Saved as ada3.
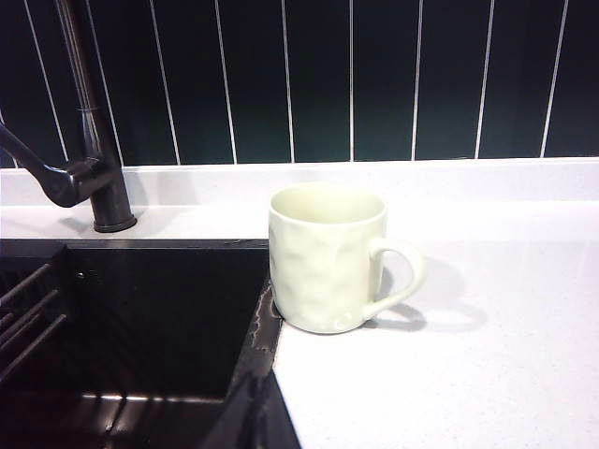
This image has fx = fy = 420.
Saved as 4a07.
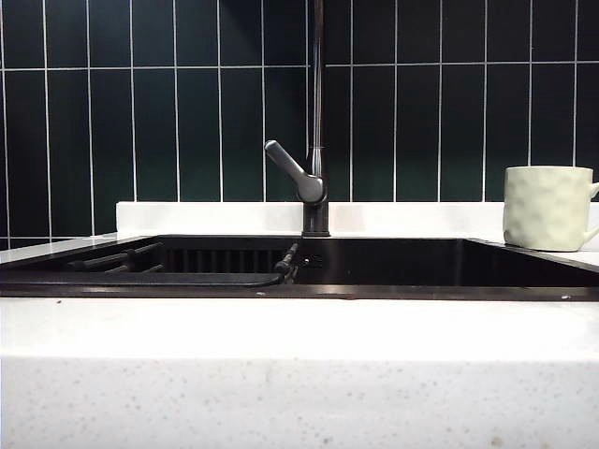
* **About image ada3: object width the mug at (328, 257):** 4.4 inches
